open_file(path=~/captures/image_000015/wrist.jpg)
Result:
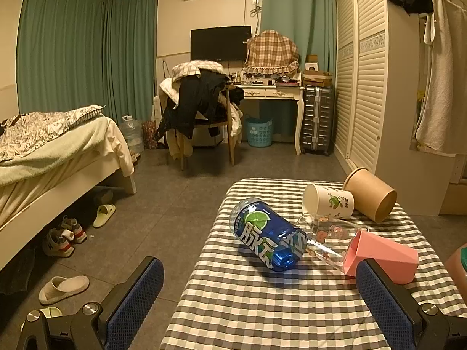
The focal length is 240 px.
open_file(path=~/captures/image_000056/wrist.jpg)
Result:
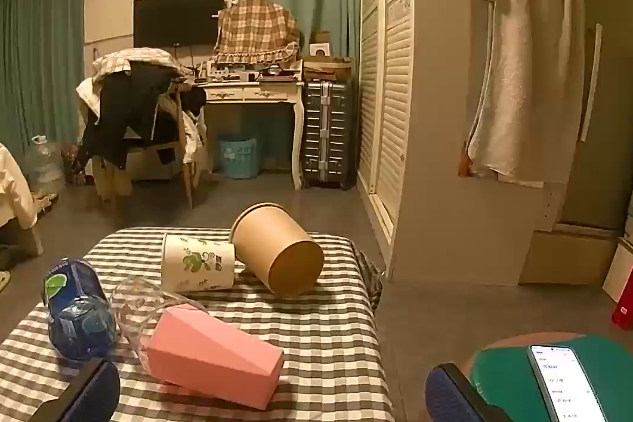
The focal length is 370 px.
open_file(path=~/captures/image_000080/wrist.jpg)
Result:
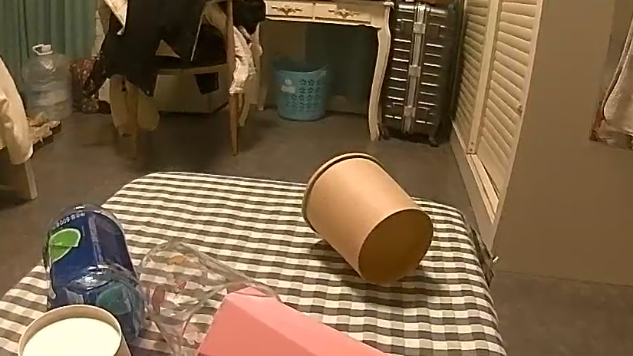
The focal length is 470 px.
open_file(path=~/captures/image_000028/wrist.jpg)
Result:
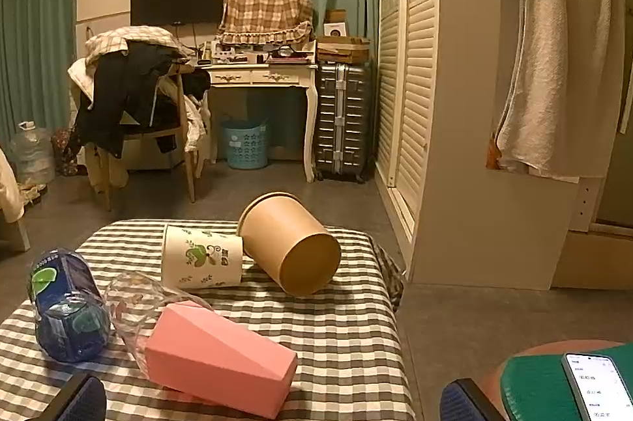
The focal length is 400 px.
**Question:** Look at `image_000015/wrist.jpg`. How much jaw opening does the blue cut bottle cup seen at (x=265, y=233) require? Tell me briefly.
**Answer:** 6.2 cm or so.

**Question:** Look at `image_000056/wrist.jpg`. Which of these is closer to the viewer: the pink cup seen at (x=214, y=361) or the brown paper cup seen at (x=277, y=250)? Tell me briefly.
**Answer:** The pink cup, it seems.

